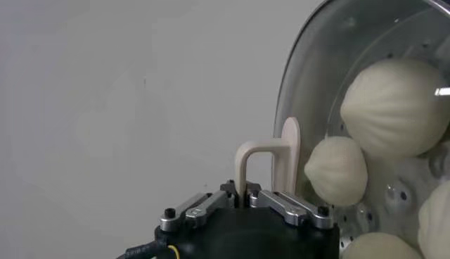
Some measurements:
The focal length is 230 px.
<question>How wide is the baozi at (335, 167), so I know how far to open the claw?
A) 38.3 cm B) 6.0 cm C) 11.2 cm D) 20.7 cm</question>
<answer>B</answer>
<question>What's the camera depth reading for the baozi at (335, 167)?
A) 85.0 cm B) 24.0 cm C) 45.2 cm</question>
<answer>B</answer>
